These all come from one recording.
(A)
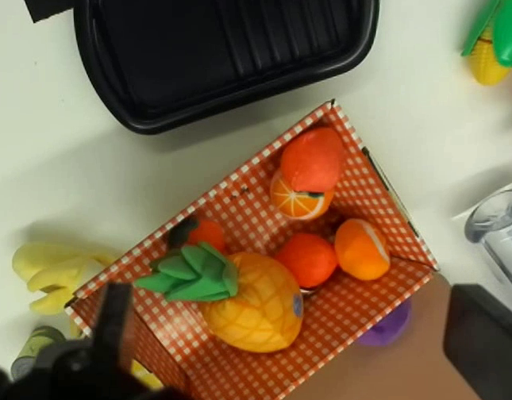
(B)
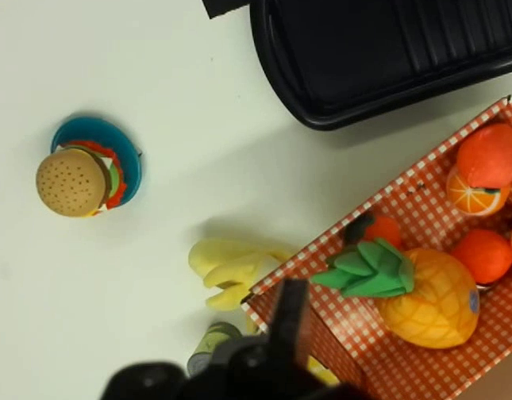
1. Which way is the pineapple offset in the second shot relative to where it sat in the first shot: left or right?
Right
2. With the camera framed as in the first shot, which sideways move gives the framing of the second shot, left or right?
Left
